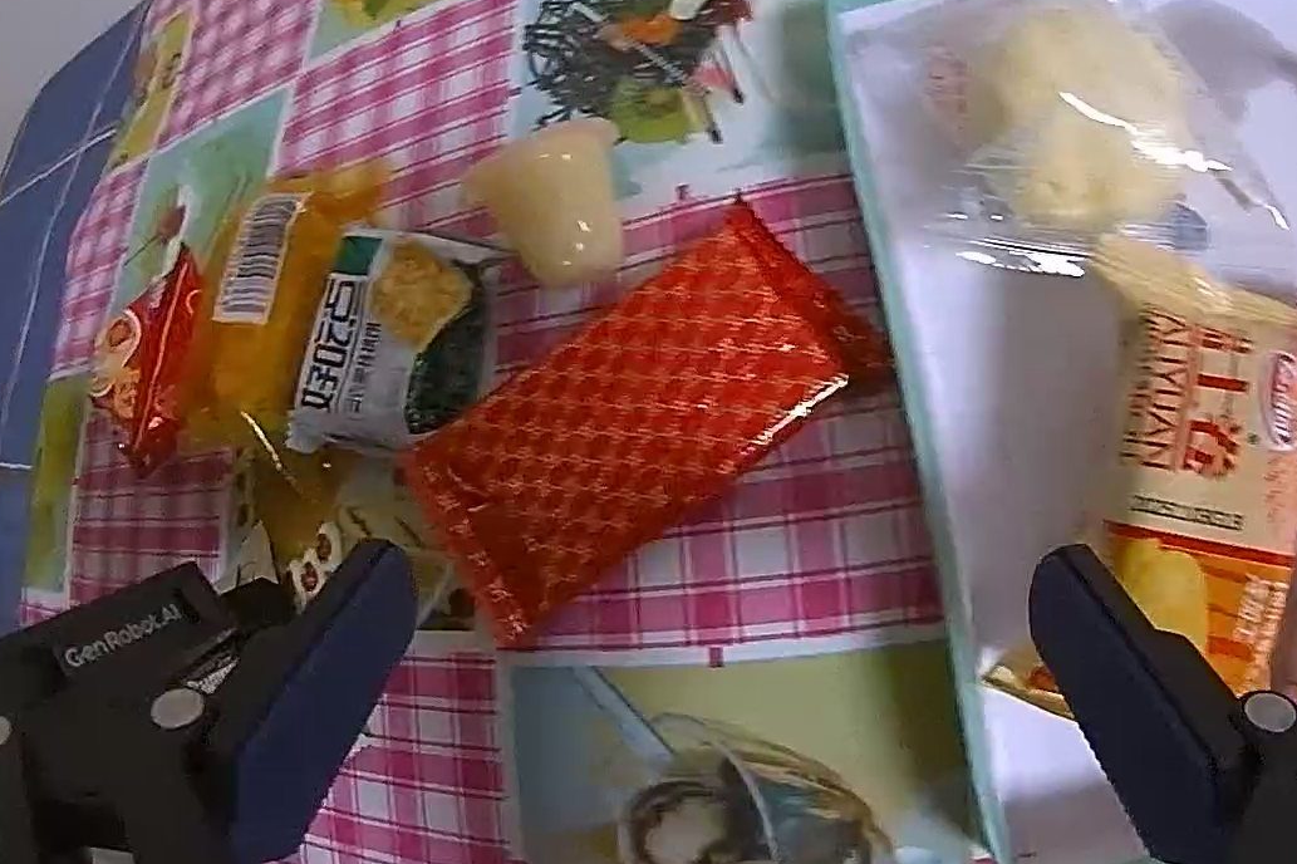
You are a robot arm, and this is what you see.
- From end to end, how long is the red packet at (651,411)?
- 4.6 inches.
- What is the true 3D distance from the red packet at (651,411) to the tray at (1278,8)?
- 9.1 inches.
- Planning a pinch grasp on the red packet at (651,411): how wide is it?
- 2.1 inches.
- what is distance of the red packet at (651,411) to the camera
- 7.3 inches.
